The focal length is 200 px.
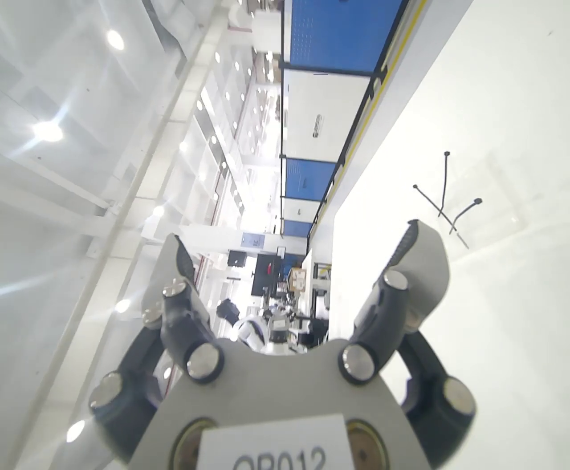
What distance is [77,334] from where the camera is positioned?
2.77m

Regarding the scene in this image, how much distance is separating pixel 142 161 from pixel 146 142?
0.33 m

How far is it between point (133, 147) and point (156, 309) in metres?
4.21

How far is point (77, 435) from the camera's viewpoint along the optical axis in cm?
258.2

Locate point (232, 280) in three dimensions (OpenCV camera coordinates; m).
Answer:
(-1.714, 1.546, 5.042)

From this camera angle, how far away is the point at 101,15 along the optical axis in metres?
2.35

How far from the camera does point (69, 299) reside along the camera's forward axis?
271.7cm

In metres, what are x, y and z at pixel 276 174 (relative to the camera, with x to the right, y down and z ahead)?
(-0.602, -1.210, 5.292)

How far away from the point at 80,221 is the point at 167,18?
3.38 meters

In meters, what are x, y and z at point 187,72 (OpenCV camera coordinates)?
(-2.072, -2.747, 3.675)

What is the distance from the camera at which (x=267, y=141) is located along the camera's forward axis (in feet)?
16.60

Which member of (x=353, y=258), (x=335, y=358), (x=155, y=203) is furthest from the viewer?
(x=155, y=203)

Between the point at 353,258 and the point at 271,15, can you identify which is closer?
the point at 353,258

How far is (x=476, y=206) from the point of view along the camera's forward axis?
0.758 ft

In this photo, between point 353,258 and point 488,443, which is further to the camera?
point 353,258

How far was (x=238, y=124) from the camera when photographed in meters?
4.81

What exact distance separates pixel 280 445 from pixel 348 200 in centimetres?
80.0

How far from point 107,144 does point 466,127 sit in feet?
13.18

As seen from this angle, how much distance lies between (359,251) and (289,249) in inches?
162.42

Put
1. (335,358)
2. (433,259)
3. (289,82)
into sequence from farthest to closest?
(289,82) → (433,259) → (335,358)

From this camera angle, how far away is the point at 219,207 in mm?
5079

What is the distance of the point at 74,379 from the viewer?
262.9cm
